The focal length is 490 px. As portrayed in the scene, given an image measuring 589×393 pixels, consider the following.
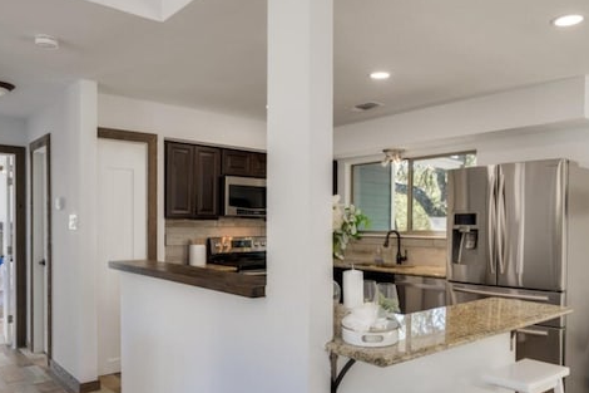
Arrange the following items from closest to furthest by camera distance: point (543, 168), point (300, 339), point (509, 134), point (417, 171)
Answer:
point (300, 339), point (543, 168), point (509, 134), point (417, 171)

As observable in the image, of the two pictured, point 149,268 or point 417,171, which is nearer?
point 149,268

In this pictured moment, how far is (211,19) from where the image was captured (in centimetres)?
264

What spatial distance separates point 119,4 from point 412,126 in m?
3.02

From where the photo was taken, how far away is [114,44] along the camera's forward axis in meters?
3.06

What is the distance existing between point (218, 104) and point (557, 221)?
10.0 ft

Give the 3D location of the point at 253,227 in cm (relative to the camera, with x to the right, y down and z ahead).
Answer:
(-46, 36, 559)

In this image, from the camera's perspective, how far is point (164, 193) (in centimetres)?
464

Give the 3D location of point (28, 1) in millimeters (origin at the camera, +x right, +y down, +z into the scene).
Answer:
(-1296, -943, 2455)

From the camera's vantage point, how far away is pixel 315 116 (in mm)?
1713

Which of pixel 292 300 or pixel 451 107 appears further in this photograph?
pixel 451 107

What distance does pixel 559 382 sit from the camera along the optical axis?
7.23ft

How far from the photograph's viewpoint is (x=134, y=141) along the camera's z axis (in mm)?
4422

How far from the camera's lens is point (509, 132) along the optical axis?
4.20 metres

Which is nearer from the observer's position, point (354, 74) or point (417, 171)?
point (354, 74)

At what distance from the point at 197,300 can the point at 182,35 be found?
1.56 meters

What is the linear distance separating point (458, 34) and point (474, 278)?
187 cm

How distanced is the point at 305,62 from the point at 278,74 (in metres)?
0.15

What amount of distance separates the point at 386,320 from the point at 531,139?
10.6 ft

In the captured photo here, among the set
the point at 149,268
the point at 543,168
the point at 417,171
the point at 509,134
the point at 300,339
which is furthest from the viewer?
the point at 417,171

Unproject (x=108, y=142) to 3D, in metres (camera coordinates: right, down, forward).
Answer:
(-1.61, -0.46, 4.29)

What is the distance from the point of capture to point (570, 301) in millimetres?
3335

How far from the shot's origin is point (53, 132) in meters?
4.41
